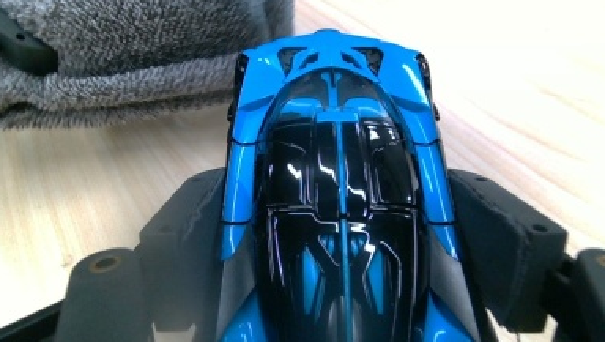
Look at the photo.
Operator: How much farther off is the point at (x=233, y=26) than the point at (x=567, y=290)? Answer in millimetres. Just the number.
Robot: 85
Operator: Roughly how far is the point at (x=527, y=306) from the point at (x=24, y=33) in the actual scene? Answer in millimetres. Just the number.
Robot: 181
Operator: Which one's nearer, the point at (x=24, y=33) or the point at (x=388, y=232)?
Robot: point at (x=388, y=232)
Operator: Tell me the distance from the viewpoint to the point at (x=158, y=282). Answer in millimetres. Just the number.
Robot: 63
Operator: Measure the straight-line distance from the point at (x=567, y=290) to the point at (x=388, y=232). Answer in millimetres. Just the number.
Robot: 33
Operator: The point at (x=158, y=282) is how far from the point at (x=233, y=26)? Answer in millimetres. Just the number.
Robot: 116
